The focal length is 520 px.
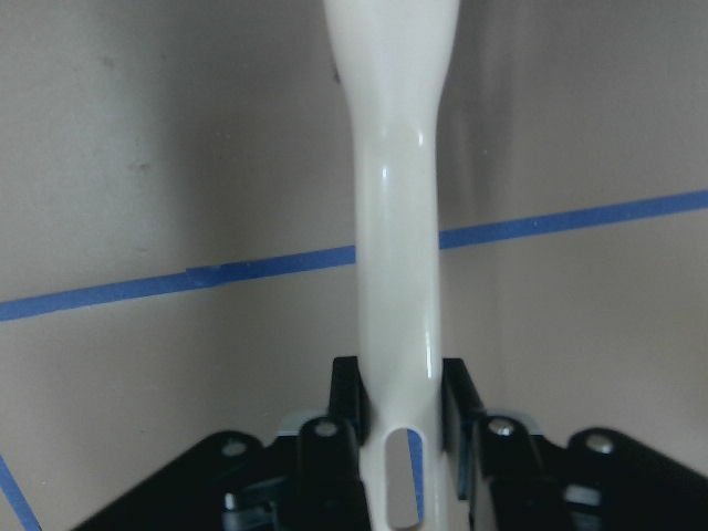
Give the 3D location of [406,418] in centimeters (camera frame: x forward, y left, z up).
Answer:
(13.4, -1.1, -4.0)

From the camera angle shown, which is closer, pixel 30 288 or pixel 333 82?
pixel 333 82

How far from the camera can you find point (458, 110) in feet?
0.762

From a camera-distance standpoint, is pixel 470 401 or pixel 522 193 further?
pixel 522 193

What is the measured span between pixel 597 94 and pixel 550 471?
0.626 ft

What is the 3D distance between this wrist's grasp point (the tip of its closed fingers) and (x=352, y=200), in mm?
111

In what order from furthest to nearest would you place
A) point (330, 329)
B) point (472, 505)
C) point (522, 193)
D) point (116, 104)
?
point (330, 329) → point (522, 193) → point (116, 104) → point (472, 505)

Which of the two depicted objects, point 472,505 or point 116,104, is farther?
point 116,104

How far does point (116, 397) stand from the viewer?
280 mm

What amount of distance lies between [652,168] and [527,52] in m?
0.086

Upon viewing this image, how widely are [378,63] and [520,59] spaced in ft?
0.390

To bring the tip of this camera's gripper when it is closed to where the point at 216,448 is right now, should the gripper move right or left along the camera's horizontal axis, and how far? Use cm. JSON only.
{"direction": "left", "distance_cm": 4.1}

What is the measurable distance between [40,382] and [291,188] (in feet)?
0.563

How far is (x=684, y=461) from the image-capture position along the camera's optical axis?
0.324 meters

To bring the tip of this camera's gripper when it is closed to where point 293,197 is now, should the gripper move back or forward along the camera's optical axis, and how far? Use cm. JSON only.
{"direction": "forward", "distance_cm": 8.3}

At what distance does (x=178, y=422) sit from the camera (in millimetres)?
289

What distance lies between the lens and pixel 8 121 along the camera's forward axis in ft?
0.724

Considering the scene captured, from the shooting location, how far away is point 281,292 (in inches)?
10.30

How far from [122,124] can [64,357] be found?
128 millimetres

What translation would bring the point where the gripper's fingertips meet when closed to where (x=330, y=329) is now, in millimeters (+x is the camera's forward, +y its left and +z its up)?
(112, 29, 5)

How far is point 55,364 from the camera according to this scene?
26.9 centimetres

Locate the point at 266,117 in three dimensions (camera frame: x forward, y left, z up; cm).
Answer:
(22.8, 4.3, 6.4)

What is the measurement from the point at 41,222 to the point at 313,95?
0.139 metres

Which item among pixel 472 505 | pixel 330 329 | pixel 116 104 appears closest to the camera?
pixel 472 505

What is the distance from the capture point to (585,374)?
295 mm

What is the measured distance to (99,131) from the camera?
0.738 ft

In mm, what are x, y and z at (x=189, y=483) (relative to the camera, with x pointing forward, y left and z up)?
(96, 32, -41)
